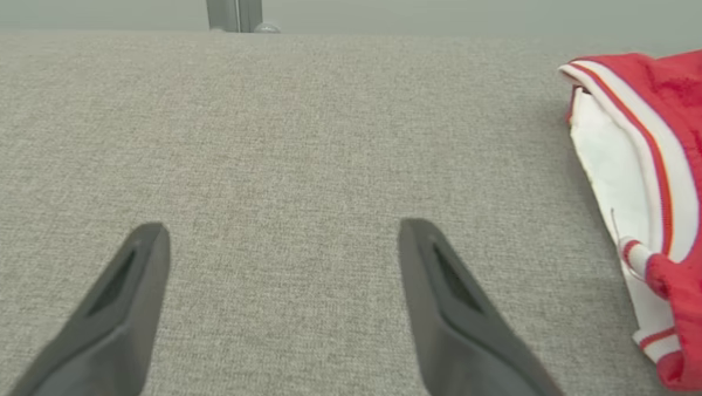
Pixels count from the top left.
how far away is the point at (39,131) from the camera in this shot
293 millimetres.

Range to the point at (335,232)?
246 millimetres.

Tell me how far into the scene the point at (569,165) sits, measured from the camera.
297 millimetres.

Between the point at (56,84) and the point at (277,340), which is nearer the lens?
The point at (277,340).

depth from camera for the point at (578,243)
254 millimetres.

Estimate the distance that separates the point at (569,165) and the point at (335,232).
126 millimetres.

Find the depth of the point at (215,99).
330 millimetres.

